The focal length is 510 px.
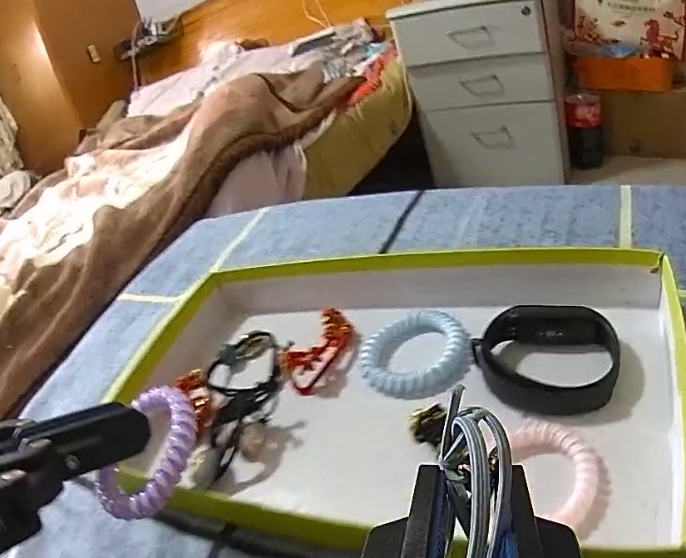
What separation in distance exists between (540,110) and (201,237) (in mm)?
1038

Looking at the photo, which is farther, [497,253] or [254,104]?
[254,104]

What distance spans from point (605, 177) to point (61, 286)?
4.442 ft

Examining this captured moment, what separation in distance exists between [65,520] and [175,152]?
1.065m

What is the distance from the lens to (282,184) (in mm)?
961

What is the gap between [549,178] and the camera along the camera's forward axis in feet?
4.312

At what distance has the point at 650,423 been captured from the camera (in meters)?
0.169

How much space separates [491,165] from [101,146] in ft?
4.676

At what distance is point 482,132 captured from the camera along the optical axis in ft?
4.316

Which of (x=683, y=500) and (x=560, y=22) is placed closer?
(x=683, y=500)

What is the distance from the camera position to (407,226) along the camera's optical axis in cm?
35.8

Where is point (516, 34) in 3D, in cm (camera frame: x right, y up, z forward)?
(38.1, 60.8, 109.5)

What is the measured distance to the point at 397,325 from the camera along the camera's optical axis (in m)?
0.262

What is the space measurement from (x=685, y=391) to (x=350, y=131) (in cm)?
109.1

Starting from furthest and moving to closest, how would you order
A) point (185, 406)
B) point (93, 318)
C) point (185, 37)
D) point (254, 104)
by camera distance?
1. point (185, 37)
2. point (254, 104)
3. point (93, 318)
4. point (185, 406)

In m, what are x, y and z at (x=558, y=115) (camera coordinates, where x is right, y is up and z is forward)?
(0.534, 0.445, 1.207)

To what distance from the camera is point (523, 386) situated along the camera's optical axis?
190mm

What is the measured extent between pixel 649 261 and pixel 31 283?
2.803ft

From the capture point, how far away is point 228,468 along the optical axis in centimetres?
23.2

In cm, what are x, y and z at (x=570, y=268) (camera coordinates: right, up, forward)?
(10.9, 0.7, 23.1)

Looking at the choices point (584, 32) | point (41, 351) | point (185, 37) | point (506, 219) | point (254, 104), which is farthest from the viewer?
point (185, 37)

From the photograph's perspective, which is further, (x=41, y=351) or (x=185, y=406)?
(x=41, y=351)

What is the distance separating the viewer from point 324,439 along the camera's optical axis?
22.6 centimetres
